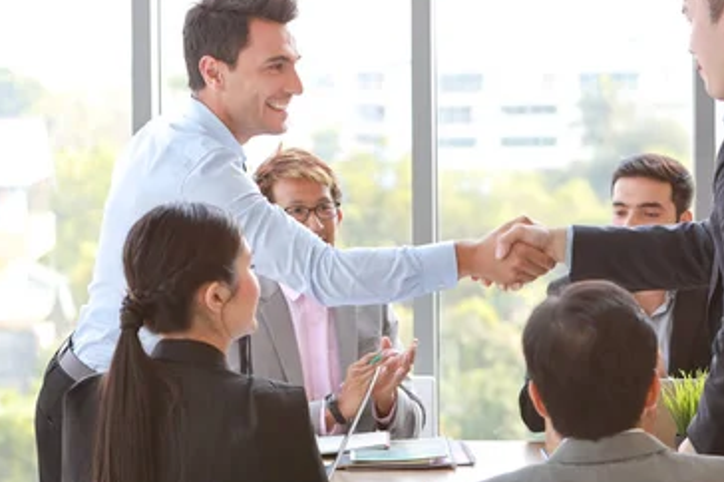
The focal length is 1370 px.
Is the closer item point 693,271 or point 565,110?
point 693,271

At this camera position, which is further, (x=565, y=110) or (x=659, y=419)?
(x=565, y=110)

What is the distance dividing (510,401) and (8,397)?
5.39 ft

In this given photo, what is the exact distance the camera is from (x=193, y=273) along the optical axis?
81.3 inches

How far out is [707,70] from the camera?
7.04 ft

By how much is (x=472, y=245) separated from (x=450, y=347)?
3.77 ft

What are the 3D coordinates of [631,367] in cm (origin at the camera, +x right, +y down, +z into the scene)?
(35, 17, 177)

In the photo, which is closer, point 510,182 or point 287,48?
point 287,48

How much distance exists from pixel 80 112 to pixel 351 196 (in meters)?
0.92

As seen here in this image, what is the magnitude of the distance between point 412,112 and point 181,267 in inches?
90.3

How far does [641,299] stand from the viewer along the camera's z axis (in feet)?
11.1

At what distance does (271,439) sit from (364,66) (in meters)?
2.53

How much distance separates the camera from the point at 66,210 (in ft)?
14.8

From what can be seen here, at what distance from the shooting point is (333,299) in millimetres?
3092

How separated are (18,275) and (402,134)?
4.42ft

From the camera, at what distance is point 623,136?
4212mm

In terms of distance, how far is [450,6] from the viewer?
4276 millimetres

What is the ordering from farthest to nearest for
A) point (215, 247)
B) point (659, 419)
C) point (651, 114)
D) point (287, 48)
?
1. point (651, 114)
2. point (287, 48)
3. point (659, 419)
4. point (215, 247)

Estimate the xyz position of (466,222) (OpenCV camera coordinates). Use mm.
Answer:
(330, -60, 4316)

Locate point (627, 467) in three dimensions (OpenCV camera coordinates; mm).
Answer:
(337, 287, 1719)

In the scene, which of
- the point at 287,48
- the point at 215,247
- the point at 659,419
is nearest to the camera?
the point at 215,247

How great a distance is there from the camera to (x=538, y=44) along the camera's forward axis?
422cm

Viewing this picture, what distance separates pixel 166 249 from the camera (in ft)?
6.80
